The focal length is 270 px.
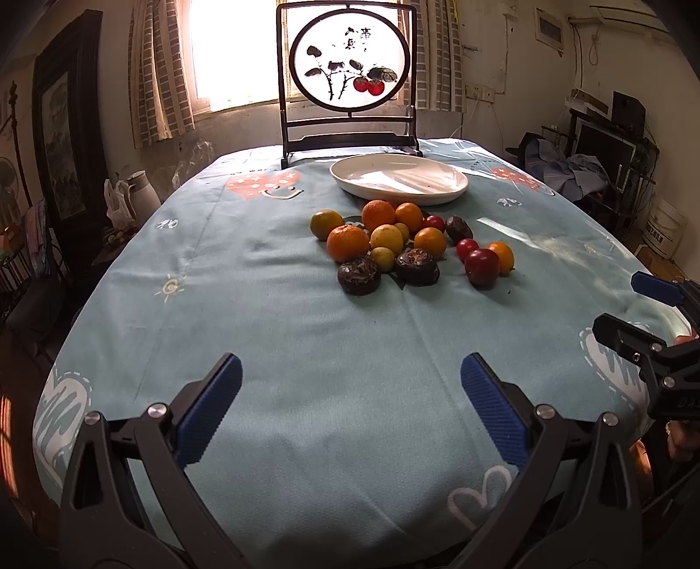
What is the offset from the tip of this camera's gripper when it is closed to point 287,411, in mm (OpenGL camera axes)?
(-43, -57, -34)

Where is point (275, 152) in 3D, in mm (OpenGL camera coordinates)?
(-226, 381, -731)

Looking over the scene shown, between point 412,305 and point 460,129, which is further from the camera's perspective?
point 460,129

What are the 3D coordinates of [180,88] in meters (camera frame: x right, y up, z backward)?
(-0.777, 0.863, -0.811)

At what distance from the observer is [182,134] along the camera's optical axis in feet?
3.121

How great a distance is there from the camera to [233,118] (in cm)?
104.1

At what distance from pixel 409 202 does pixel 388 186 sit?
0.106 metres

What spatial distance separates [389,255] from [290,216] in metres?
0.180

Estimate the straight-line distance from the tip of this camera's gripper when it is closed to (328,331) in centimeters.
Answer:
9.6

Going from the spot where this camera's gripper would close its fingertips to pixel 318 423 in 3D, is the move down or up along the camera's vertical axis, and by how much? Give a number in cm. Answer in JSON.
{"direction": "down", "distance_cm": 6.1}

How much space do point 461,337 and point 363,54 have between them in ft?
2.198

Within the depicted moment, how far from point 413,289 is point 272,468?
7.96 inches

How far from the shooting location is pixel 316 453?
0.139 metres

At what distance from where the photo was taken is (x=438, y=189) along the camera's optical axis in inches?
17.97

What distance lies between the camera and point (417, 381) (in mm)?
181

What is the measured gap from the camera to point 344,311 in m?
0.242

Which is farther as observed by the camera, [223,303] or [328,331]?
[223,303]

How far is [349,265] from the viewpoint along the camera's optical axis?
0.263 m

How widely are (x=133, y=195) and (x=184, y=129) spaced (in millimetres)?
419

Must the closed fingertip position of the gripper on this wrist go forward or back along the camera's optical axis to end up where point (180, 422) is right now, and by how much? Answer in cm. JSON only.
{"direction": "back", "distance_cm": 7.0}

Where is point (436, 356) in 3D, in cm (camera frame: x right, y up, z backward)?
(6.8, -6.2, -19.7)

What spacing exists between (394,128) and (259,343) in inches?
51.34

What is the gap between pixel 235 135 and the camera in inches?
43.03

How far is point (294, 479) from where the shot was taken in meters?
0.123

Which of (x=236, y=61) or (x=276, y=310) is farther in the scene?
(x=236, y=61)

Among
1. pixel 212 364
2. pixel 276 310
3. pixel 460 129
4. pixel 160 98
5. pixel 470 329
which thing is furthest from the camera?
pixel 460 129

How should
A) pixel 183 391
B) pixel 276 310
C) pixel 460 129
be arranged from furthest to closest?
pixel 460 129 > pixel 276 310 > pixel 183 391
